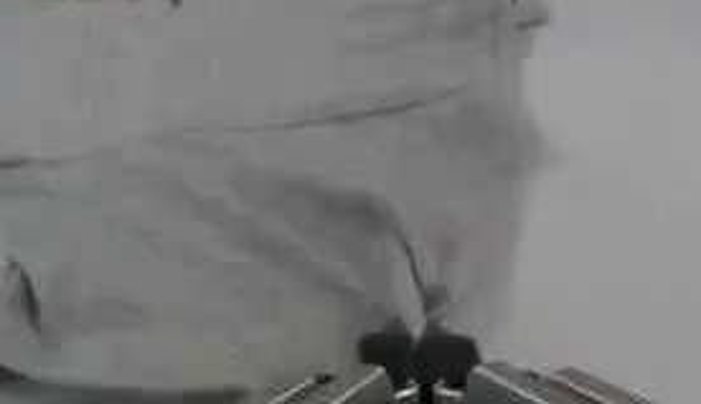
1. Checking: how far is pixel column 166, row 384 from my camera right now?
21.5 centimeters
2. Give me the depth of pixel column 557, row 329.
23.3 centimeters
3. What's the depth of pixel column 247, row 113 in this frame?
31.5 centimeters
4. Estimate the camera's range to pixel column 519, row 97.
32.8 centimeters
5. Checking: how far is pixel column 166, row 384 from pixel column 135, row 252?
5.1 centimeters
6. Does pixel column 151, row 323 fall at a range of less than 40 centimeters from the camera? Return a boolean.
true
